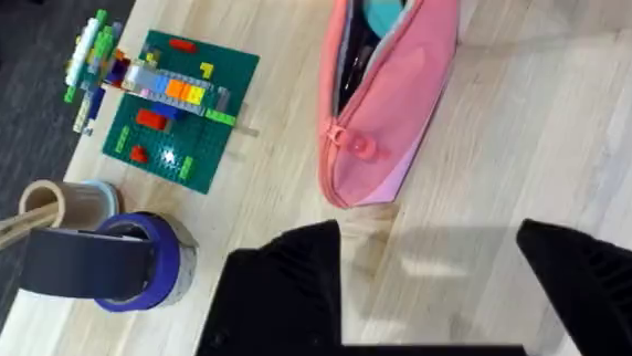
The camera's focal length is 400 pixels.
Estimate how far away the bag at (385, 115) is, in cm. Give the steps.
Actual size ~ 14.2 cm
Endpoints: (381, 202), (390, 28)
Size in the image = sqrt((390 - 381)**2 + (202 - 28)**2) = 174 px
Distance = focal length * actual size / size in the image = 400 * 14.2 / 174 = 32.6 cm
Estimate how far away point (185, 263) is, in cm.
40.8
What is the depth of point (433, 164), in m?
0.37
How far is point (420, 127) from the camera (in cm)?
34.2
